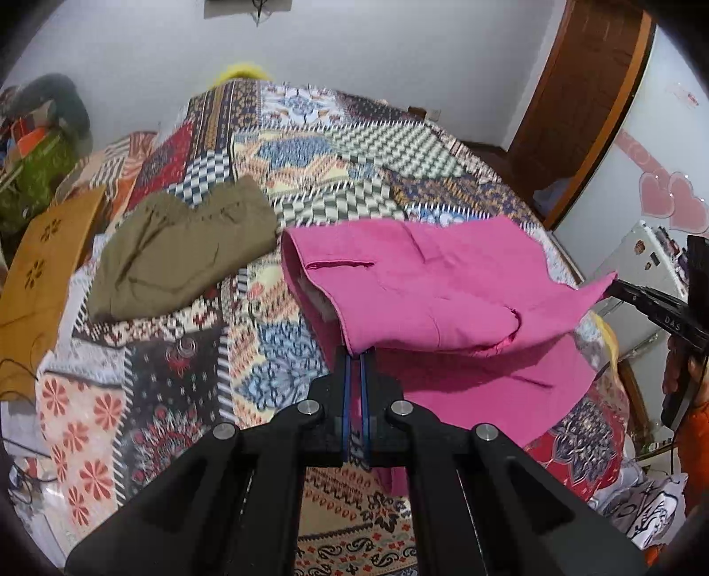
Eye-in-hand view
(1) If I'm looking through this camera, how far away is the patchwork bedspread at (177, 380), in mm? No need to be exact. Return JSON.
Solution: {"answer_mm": 200}
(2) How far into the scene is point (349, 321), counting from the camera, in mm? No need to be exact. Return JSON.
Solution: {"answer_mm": 123}
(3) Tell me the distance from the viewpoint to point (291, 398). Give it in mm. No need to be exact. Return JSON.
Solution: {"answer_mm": 168}
